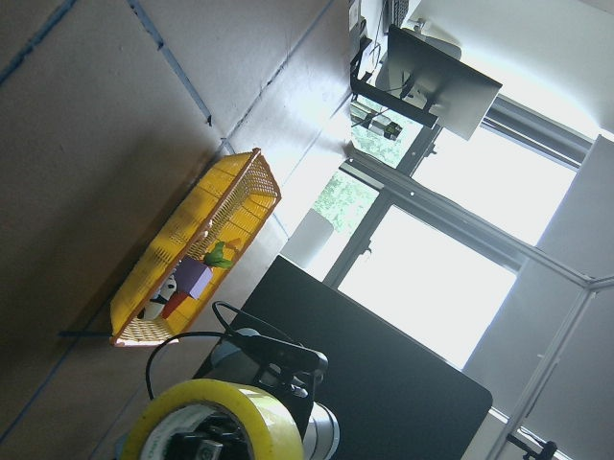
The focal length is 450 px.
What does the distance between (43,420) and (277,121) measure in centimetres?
66.8

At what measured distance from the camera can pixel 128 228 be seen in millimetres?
675

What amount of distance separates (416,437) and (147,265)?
1063 millimetres

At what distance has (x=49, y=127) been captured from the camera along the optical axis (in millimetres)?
471

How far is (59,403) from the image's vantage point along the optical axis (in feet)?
2.33

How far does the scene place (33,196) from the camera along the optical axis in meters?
0.49

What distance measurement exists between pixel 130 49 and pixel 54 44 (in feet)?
0.32

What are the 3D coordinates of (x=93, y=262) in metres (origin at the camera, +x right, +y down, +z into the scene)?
(-0.305, 0.042, 0.637)

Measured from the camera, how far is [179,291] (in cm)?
80.4

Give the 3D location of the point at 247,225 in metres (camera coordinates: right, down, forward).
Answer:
(-0.120, -0.014, 0.886)

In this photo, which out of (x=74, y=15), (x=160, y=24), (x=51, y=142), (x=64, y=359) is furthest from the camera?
(x=64, y=359)

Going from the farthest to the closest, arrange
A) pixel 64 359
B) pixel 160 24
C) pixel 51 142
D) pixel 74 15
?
pixel 64 359, pixel 160 24, pixel 51 142, pixel 74 15

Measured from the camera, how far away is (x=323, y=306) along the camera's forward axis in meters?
1.47

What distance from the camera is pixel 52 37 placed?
422mm

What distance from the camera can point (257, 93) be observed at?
0.80 meters

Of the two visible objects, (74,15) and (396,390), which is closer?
(74,15)

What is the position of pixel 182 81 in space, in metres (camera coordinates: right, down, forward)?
(-0.171, -0.207, 0.613)

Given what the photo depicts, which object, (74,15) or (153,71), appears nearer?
(74,15)

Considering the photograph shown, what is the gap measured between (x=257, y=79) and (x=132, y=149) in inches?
10.99

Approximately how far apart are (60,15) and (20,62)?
5.8cm

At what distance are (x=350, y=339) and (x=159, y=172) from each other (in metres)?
0.96

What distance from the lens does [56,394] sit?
69.1cm

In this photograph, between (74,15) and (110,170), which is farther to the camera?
(110,170)
